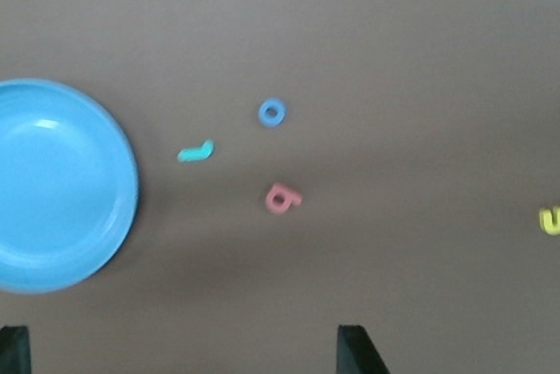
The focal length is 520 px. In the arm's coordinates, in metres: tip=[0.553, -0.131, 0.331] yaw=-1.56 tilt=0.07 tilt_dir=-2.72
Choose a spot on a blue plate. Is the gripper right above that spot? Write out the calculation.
Blue plate: at (30, 179)
Where the gripper would land: (197, 151)
Offset right in the picture: about -0.159 m
Offset up in the picture: about -0.023 m
Picture right, in the arm's axes = (cos(yaw), sin(yaw)) = (cos(-1.56), sin(-1.56)) = (0.011, -1.000)
Picture up, in the arm's axes = (-sin(yaw), cos(yaw)) = (1.000, 0.011)
Move = offset right * picture right + offset up * picture up = -0.159 * (0.011, -1.000) + (-0.023) * (1.000, 0.011) = (-0.025, 0.159) m
Goal = tip + move = (0.553, -0.131) + (-0.025, 0.159) = (0.528, 0.028) m
Distance to move = sqrt((-0.025)^2 + 0.159^2) = 0.161 m
Lined up (within 0.02 m)? 0.161 >= 0.02, so no
